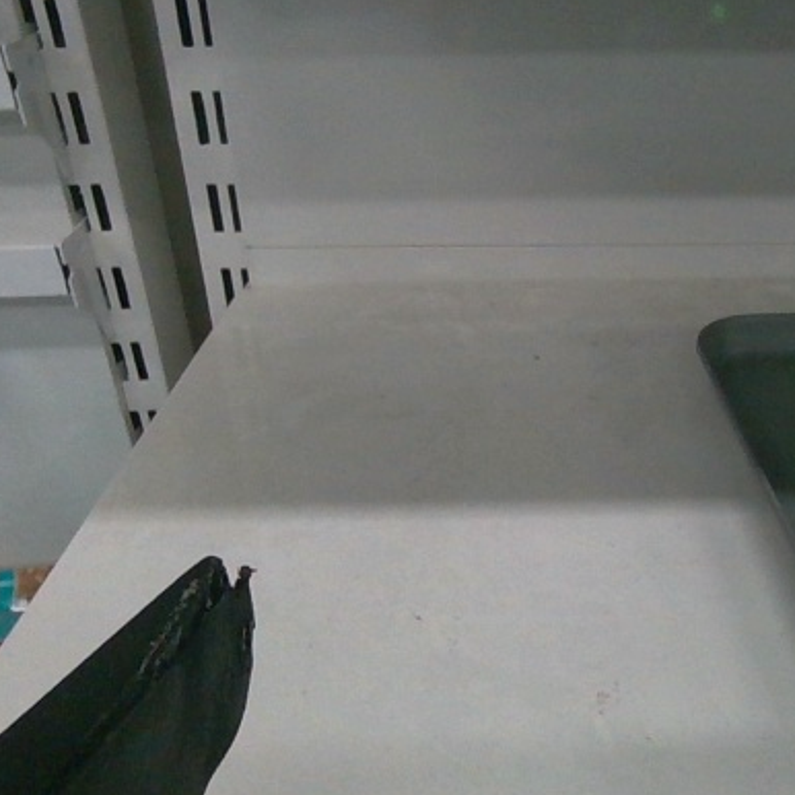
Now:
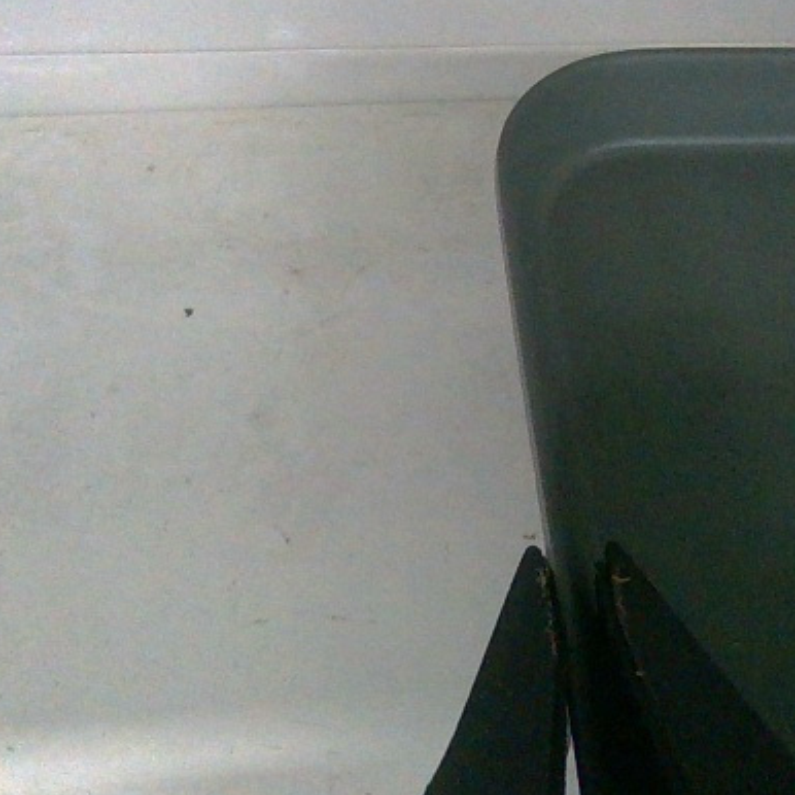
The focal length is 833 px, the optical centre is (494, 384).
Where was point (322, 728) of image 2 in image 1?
[666, 505]
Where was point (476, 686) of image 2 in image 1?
on the gripper
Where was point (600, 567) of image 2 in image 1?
on the gripper
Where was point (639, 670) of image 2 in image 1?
on the gripper
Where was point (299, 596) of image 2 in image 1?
[638, 460]
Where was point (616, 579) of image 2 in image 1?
on the gripper
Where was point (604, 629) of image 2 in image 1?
on the gripper
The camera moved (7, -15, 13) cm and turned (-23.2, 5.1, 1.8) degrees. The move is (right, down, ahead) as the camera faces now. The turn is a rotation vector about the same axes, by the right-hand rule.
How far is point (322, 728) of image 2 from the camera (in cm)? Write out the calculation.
Same point in image 1: (666, 505)
Lens distortion: small
With the camera's turn undone = (666, 505) rotated by (23.2, -5.1, -1.8) degrees = (591, 158)
Shift in y = 158 - 728 = -570 px
Pixels from centre = 158 - 384 = -226 px
Depth = (focal length * move down - pixels from centre * move ahead) / shift = (833 * (-15) - (-226) * 13) / (-570) = (-12495 - (-2938)) / (-570) = -9557 / (-570) = 16.8 cm
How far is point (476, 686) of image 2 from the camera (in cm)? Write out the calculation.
Same point in image 1: it moves with the camera, so can't triangulate
Depth by eye ~ 7.5 cm
